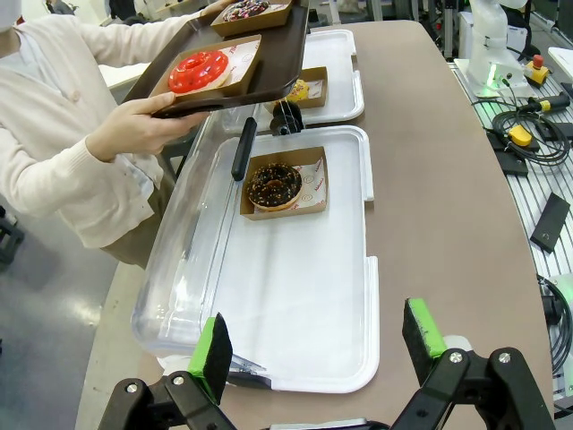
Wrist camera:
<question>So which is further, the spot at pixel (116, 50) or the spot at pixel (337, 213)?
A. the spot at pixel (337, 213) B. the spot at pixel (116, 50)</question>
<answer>B. the spot at pixel (116, 50)</answer>
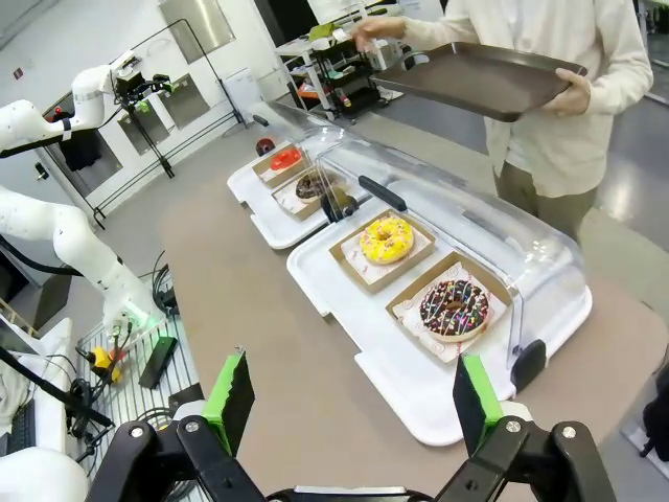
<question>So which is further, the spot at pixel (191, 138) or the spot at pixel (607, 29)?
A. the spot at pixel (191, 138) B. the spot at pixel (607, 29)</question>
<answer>A. the spot at pixel (191, 138)</answer>
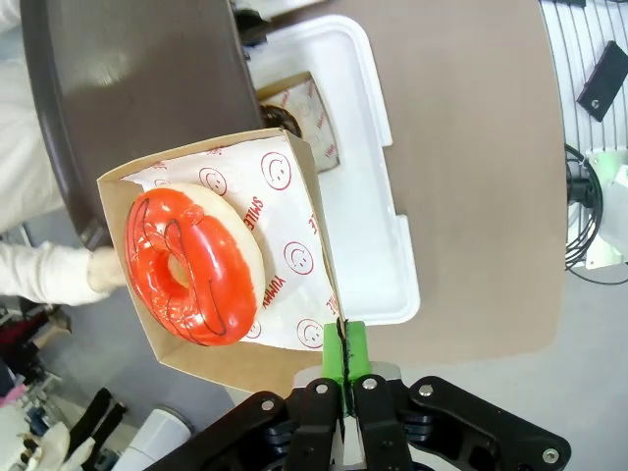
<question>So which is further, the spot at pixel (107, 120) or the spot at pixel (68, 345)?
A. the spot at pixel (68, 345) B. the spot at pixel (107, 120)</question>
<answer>A. the spot at pixel (68, 345)</answer>
